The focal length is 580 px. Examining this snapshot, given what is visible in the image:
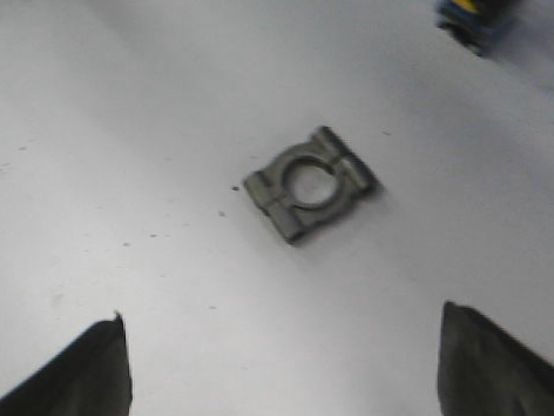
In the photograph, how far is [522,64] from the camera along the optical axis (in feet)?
0.97

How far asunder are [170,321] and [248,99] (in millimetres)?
122

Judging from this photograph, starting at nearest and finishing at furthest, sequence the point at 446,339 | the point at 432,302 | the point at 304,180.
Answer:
the point at 446,339, the point at 432,302, the point at 304,180

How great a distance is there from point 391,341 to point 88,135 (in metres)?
0.19

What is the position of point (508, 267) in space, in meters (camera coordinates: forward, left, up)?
(0.265, -0.105, -0.027)

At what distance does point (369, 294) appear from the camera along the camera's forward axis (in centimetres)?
26.8

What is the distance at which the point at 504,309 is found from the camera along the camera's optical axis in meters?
0.26

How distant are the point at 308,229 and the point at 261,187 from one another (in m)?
0.03

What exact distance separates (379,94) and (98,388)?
23.8 cm

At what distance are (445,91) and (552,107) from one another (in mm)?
51

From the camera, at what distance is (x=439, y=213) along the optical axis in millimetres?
277

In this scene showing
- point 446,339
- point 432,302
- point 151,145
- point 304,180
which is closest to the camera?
point 446,339

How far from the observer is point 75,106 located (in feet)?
1.05

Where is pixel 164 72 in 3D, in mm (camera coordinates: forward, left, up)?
(322, 63, 76)

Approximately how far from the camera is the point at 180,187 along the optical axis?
298 millimetres

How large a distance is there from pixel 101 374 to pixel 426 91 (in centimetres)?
24.3

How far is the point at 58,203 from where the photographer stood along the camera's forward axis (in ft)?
0.99

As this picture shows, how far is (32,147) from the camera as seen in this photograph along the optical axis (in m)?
0.32

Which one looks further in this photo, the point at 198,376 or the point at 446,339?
the point at 198,376

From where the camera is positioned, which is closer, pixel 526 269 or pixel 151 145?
pixel 526 269

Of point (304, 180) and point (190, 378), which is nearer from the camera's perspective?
point (190, 378)

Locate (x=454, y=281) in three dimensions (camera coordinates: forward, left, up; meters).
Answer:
(0.266, -0.081, -0.033)

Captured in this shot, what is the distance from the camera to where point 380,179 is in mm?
286
